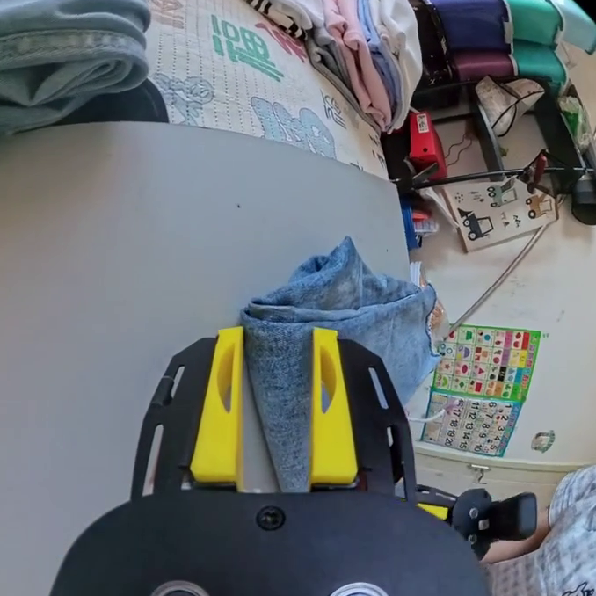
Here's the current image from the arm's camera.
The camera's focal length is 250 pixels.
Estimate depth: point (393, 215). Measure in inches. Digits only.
22.5
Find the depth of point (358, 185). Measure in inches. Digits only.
16.5
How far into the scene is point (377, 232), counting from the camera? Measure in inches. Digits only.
18.5
